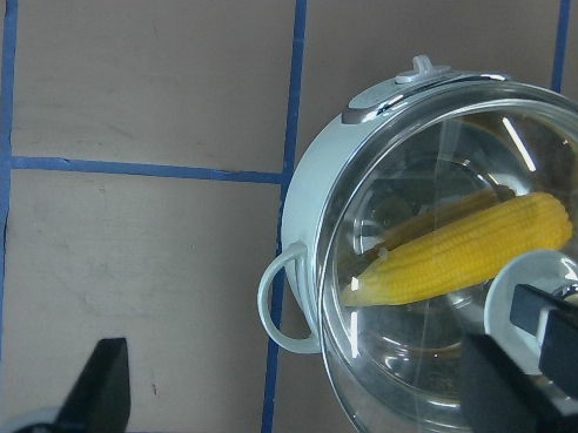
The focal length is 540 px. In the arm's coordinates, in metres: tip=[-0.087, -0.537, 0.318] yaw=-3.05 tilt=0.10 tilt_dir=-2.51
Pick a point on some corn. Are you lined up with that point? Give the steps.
Corn: pixel (462, 254)
Where the gripper would land: (231, 199)
Error right in the image ≈ 0.164 m
Error up in the image ≈ -0.030 m
Image right, in the arm's axes = (cos(yaw), sin(yaw)) = (cos(-3.05), sin(-3.05)) = (-0.996, -0.091)
Image up, in the arm's axes = (-sin(yaw), cos(yaw)) = (0.091, -0.996)
Move = error right × image right + error up × image up = 0.164 × (-0.996, -0.091) + (-0.030) × (0.091, -0.996) = (-0.166, 0.015) m
Target = tip + move = (-0.087, -0.537) + (-0.166, 0.015) = (-0.253, -0.522) m
Distance to move = √((-0.166)² + 0.015²) = 0.167 m
Lined up (within 0.02 m)? 0.167 ≥ 0.02, so no
